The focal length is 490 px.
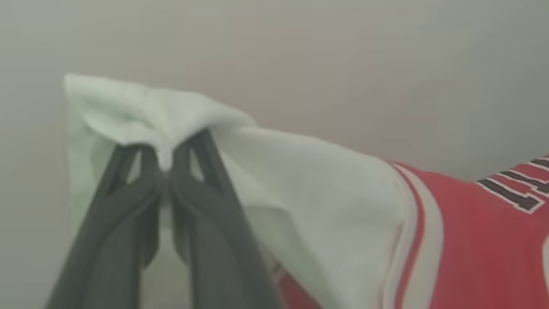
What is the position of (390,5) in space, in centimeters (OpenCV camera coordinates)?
(9.7, -12.6, 41.9)

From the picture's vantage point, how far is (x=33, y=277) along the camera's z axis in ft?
1.37

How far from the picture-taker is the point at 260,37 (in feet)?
1.25

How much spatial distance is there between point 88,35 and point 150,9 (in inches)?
1.90

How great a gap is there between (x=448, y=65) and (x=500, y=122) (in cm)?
11.9

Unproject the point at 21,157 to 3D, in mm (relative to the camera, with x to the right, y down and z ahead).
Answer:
(-195, 5, 351)

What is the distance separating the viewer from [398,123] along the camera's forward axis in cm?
49.8

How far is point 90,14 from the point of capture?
31.5 cm

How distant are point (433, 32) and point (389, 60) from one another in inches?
1.87

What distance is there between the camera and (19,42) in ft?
1.00

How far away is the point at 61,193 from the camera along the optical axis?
1.252ft

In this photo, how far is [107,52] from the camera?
1.098 ft

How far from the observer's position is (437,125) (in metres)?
0.52

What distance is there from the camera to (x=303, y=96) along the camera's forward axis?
43.2 cm

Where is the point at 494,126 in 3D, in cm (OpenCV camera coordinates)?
(23.0, -3.2, 56.2)
